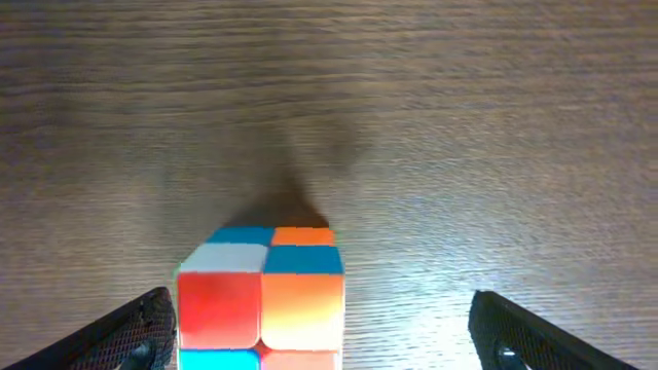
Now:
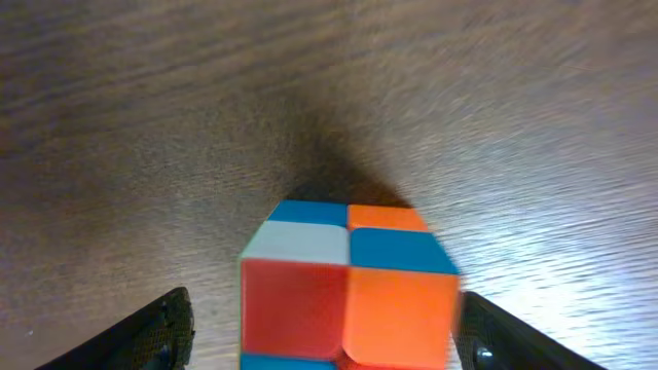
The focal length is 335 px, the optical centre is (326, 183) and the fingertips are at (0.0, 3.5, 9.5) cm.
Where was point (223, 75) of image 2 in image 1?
[212, 104]
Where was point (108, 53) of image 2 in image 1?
[116, 66]
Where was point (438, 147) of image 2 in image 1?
[365, 180]
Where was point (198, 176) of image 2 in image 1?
[173, 182]
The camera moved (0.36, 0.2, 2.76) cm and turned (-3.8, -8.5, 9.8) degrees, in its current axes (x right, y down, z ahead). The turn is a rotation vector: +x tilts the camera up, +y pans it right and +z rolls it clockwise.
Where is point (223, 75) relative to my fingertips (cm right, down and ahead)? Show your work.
Same point in image 1: (212, 104)
Lens distortion: small
With the camera's turn undone = (212, 104) rotated by (3.8, 8.5, -9.8) degrees = (250, 100)
Parallax in x = 250 − 223 = 27 px
Pixels from centre = 250 − 326 = -76 px
Depth = (focal length × move right − pixels from centre × move ahead) / parallax = (335 × 0.36 − (-76) × 2.76) / 27 = (120.6 − (-209.76)) / 27 = 330.36 / 27 = 12.2 cm
Right of the camera = (x − centre x) × depth / focal length = (223 − 326) × 12.2 / 335 = -3.8 cm
Down from the camera = (y − centre y) × depth / focal length = (75 − 183) × 12.2 / 335 = -3.9 cm
From the fingertips = (right, down, depth) − fingertips = (-3.8, -3.9, 12.2) − (0.0, 3.5, 9.5) = (-3.8, -7.4, 2.7) cm
Between the fingers? no
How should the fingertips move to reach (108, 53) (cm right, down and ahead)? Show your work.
Same point in image 1: (116, 66)
Lens distortion: small
With the camera's turn undone = (116, 66) rotated by (3.8, 8.5, -9.8) degrees = (159, 83)
Parallax in x = 159 − 108 = 51 px
Pixels from centre = 159 − 326 = -167 px
Depth = (focal length × move right − pixels from centre × move ahead) / parallax = (335 × 0.36 − (-167) × 2.76) / 51 = (120.6 − (-460.92)) / 51 = 581.52 / 51 = 11.4 cm
Right of the camera = (x − centre x) × depth / focal length = (108 − 326) × 11.4 / 335 = -7.4 cm
Down from the camera = (y − centre y) × depth / focal length = (53 − 183) × 11.4 / 335 = -4.4 cm
From the fingertips = (right, down, depth) − fingertips = (-7.4, -4.4, 11.4) − (0.0, 3.5, 9.5) = (-7.4, -7.9, 1.9) cm
Between the fingers? no
